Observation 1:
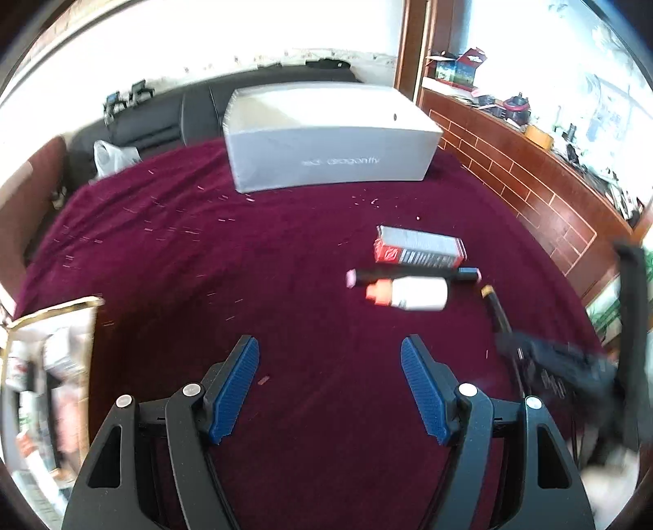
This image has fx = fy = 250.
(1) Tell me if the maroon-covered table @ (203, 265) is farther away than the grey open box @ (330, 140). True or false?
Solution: False
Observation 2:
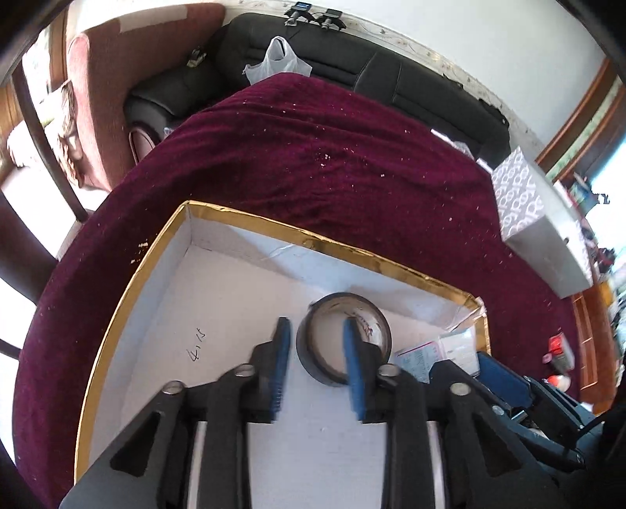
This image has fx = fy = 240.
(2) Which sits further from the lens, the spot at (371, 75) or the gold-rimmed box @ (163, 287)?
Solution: The spot at (371, 75)
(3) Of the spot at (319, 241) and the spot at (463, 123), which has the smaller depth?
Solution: The spot at (319, 241)
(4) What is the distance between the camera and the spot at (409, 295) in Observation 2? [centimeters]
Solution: About 15.7 centimeters
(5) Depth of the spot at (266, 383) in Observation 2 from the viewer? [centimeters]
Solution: About 7.5 centimeters
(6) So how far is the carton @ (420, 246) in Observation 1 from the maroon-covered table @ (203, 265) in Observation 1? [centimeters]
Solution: About 22.1 centimeters
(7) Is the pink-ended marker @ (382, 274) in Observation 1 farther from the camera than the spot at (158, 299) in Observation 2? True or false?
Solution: True
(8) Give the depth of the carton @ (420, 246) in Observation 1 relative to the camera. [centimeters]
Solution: About 23.4 centimeters
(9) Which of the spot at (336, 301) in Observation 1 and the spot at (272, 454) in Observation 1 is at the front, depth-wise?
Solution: The spot at (272, 454) in Observation 1
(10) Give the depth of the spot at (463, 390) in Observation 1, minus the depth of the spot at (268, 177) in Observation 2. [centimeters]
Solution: -13.2 centimeters
